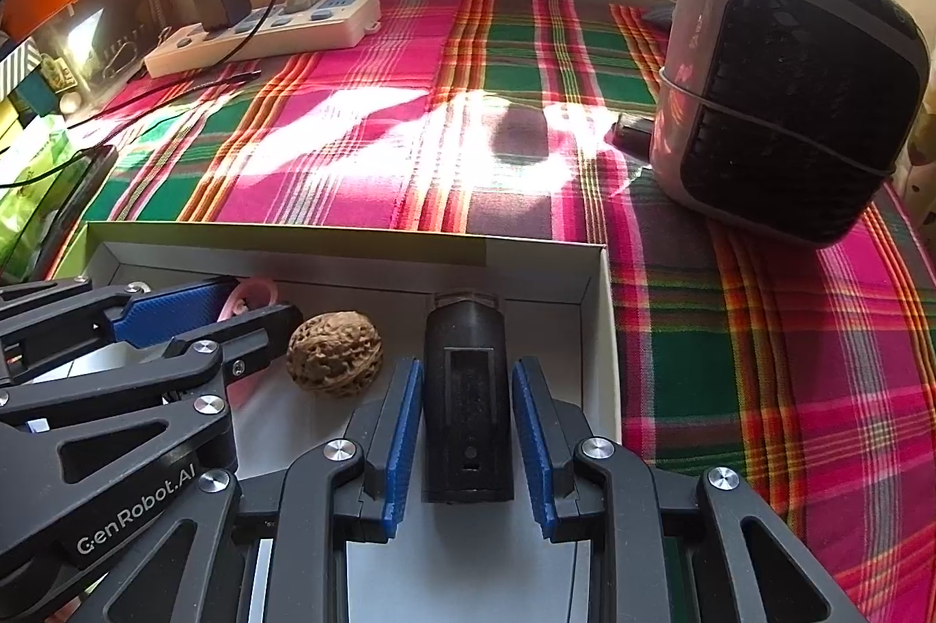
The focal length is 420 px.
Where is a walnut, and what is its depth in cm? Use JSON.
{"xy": [335, 353], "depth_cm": 11.9}
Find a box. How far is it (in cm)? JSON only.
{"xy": [467, 605], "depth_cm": 9.6}
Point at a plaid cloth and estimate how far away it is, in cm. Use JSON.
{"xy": [805, 371], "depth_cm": 13.0}
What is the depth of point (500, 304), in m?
0.138
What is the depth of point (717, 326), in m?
0.146
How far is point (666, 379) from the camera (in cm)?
13.6
